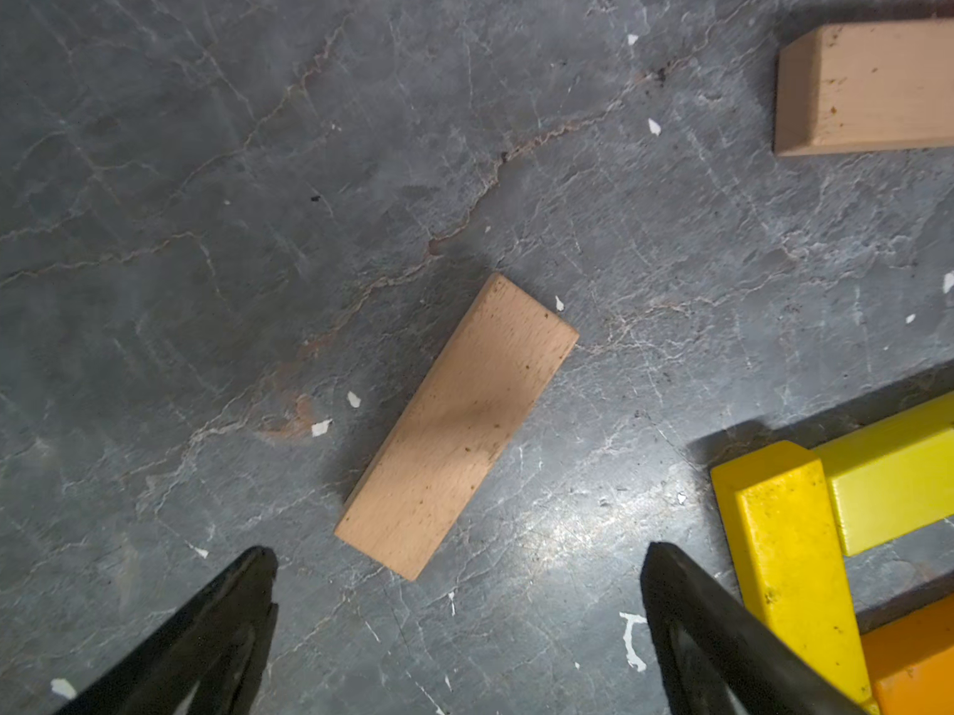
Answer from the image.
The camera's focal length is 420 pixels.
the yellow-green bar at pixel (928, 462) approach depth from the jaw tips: 4 cm
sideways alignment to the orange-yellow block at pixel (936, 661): Right 16 cm
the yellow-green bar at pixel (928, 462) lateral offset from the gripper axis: Right 15 cm
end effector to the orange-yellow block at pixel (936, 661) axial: 2 cm
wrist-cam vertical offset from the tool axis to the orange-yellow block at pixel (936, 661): Down 7 cm
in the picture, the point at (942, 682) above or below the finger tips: Below
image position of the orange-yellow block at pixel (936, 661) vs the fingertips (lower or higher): Lower
